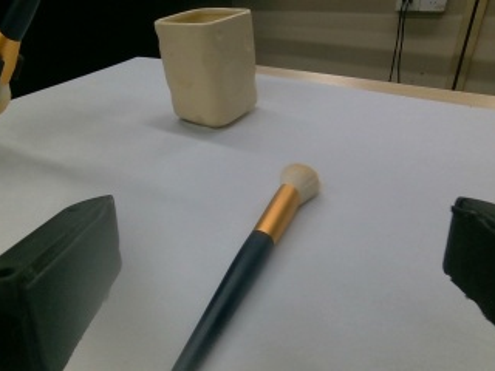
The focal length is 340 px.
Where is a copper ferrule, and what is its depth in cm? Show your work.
Location: (279, 214)
Opposite edges: (269, 206), (290, 219)
Apparent size = sqrt((290 - 269)^2 + (219 - 206)^2) = 25 px
Real size ≈ 1.6 cm
Distance from the camera = focal length * real size / apparent size = 340 * 1.6 / 25 = 21.8 cm
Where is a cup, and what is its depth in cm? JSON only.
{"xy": [203, 34], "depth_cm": 30.8}
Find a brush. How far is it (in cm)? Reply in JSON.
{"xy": [299, 180], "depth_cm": 24.0}
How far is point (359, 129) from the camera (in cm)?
34.2
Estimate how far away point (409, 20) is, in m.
1.265
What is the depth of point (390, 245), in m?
0.210
